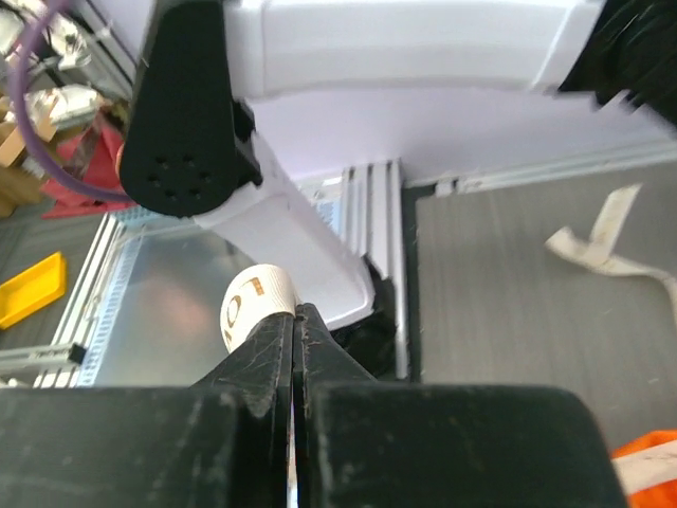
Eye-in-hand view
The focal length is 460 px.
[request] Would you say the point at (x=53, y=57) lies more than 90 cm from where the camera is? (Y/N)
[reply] N
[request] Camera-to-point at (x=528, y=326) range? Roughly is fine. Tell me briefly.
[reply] Maybe 52 cm.
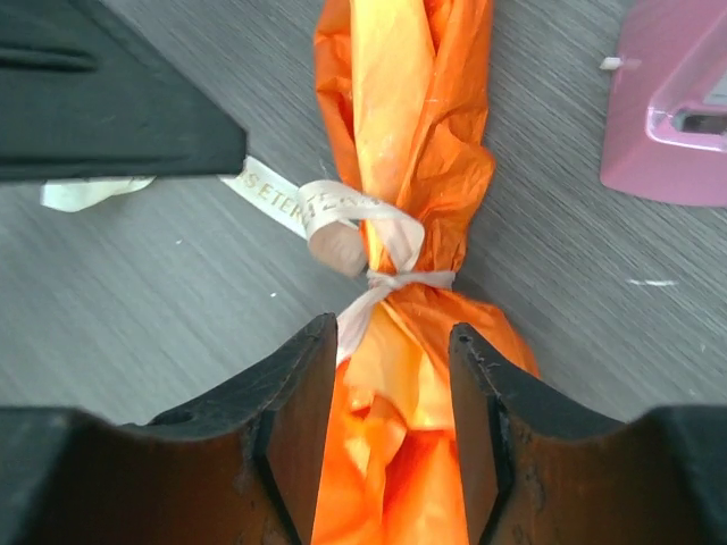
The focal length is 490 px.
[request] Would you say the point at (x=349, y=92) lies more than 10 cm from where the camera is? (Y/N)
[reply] Y
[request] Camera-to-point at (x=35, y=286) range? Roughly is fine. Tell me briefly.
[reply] Maybe 37 cm.
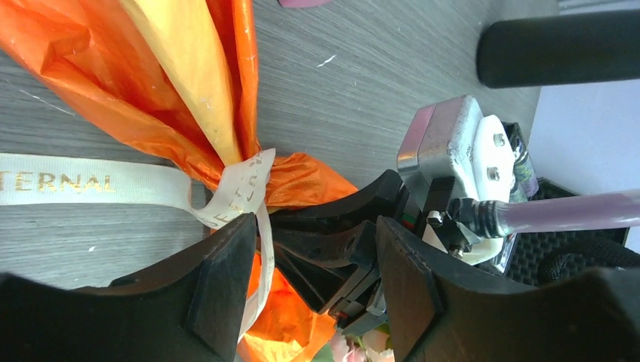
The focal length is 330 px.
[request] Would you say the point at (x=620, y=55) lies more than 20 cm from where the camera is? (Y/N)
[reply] Y
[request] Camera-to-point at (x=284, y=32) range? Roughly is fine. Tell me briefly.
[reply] Maybe 25 cm.
